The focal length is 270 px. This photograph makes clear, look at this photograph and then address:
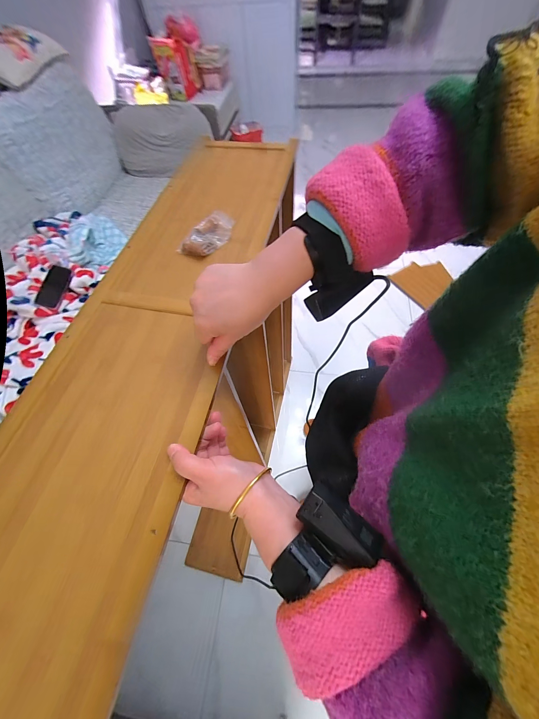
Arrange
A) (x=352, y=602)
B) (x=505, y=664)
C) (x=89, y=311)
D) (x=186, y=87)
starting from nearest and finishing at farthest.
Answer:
(x=505, y=664) → (x=352, y=602) → (x=89, y=311) → (x=186, y=87)

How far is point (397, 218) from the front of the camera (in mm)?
218

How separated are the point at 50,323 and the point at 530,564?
1216mm

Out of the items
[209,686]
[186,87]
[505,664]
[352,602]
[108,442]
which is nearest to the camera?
[505,664]

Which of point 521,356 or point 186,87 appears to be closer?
point 521,356

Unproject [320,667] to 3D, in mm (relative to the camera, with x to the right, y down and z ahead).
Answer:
(34, 203, 180)

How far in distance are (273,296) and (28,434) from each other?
12.46 inches

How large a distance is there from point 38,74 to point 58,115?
0.154m

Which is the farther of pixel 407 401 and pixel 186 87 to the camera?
pixel 186 87

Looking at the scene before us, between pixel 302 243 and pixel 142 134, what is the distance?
5.759ft

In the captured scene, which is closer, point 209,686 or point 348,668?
point 348,668

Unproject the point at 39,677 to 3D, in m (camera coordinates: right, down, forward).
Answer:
(-0.174, 0.242, 0.207)

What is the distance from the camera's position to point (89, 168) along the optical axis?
4.360 ft

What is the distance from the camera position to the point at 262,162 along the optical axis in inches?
22.51

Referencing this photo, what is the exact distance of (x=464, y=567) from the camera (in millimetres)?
150

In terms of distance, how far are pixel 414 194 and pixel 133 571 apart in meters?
0.385

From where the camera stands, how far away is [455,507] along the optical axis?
171 millimetres

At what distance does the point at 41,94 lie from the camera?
1.120 meters

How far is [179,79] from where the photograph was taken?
77.41 inches

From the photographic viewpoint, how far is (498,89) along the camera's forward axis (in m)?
0.173

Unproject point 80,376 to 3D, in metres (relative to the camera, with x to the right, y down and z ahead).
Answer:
(-0.236, 0.021, 0.340)

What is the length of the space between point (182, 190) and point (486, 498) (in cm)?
62.2

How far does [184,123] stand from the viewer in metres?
1.442
